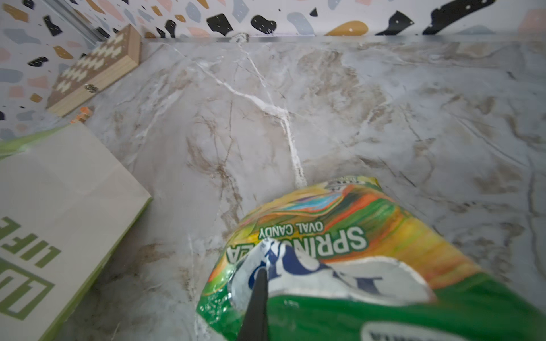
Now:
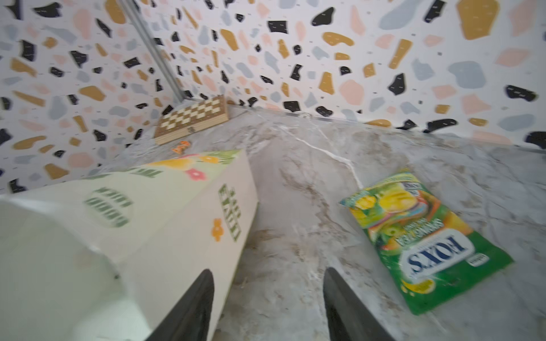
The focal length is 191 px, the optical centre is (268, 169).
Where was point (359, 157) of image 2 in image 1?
[303, 102]
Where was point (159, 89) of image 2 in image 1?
[55, 31]
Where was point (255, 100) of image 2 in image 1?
[173, 24]
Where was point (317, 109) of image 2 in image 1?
[254, 22]
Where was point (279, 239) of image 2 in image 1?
[167, 261]
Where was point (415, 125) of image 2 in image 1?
[409, 23]
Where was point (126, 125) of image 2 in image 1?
[27, 94]
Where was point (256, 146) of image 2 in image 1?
[165, 102]
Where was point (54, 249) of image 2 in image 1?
out of view
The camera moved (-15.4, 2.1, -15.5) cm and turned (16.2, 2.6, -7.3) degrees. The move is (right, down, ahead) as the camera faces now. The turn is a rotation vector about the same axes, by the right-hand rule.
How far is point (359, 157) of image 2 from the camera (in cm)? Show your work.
Match in image 1: (303, 102)
Lens distortion: small
Without the rotation = (303, 102) rotated by (-16.2, -2.6, 7.3) degrees = (297, 163)
Shift in x = 297 - 359 = -62 px
Pixels from centre = 297 - 268 = 29 px
Depth = (focal length * move right - pixels from centre * move ahead) / shift = (191 * (-15.4) - 29 * (-15.5)) / (-62) = (-2941.4 - (-449.5)) / (-62) = -2491.9 / (-62) = 40.2 cm
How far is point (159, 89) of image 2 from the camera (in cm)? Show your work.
Match in image 1: (55, 31)
Lens distortion: small, but non-square pixels can throw off triangulation
Estimated depth ~ 76.3 cm
